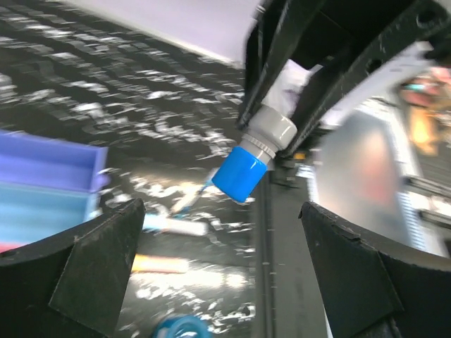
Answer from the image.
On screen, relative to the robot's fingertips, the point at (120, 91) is higher.
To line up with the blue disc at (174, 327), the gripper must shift left.
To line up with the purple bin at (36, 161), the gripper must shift left.
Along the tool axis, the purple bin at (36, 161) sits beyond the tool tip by 20.8 centimeters.
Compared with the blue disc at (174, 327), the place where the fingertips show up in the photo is higher.
